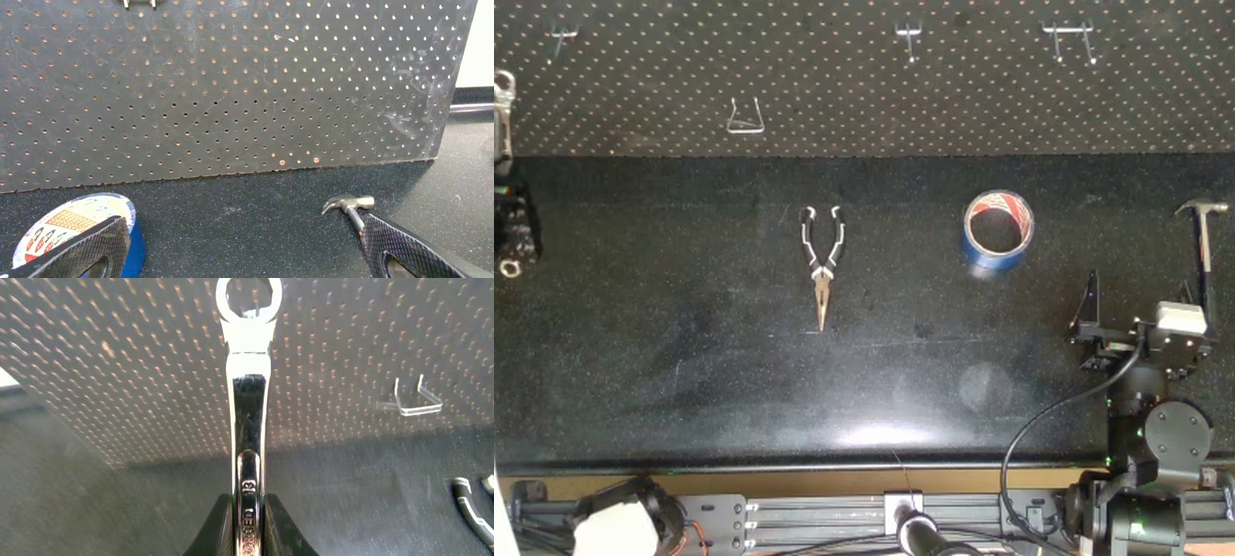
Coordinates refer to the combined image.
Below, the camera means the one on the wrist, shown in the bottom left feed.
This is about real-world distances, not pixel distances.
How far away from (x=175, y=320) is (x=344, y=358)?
0.591 ft

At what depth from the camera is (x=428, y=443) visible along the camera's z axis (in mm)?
368

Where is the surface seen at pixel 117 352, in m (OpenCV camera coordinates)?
(-0.130, -0.068, 0.260)

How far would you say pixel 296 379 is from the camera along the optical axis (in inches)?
11.56

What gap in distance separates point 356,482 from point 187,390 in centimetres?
26.9

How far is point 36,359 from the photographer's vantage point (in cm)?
26.6

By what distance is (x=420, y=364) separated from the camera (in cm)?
28.0

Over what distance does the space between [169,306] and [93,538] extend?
359mm

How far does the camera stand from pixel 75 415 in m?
0.34

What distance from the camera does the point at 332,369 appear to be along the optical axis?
11.13 inches

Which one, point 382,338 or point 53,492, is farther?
point 53,492

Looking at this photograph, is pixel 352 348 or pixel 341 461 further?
pixel 341 461

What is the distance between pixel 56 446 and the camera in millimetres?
470

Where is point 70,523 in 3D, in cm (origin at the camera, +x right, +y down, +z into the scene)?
(-27.0, 16.8, 39.1)

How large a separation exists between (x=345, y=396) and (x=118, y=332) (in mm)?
270

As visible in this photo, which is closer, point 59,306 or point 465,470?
point 59,306

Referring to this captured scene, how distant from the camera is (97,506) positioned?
1.311ft
